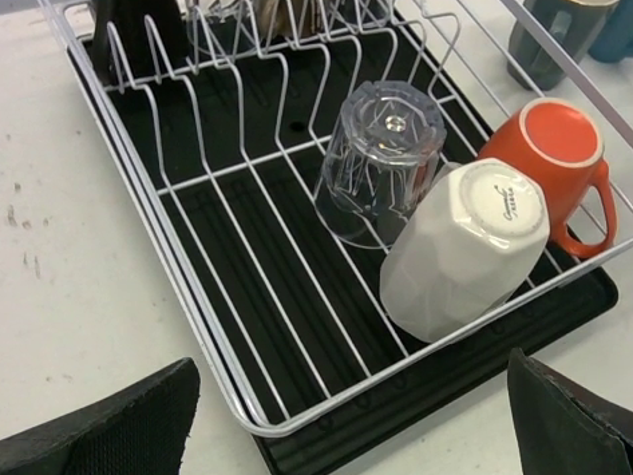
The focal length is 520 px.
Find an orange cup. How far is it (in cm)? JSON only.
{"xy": [550, 139], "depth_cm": 32.1}
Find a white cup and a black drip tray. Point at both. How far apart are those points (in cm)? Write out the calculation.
White cup: at (473, 241), depth ≈ 27.4 cm
Black drip tray: at (307, 455), depth ≈ 33.7 cm
Gap across the image ≈ 16.2 cm
Depth gap = 33.7 − 27.4 = 6.3 cm
Distance = √(gap across the image² + depth gap²) = √(16.2² + 6.3²) = 17.4 cm
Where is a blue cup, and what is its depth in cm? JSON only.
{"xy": [621, 27], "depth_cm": 55.2}
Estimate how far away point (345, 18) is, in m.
0.485
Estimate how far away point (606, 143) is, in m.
0.546
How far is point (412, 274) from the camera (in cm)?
31.8
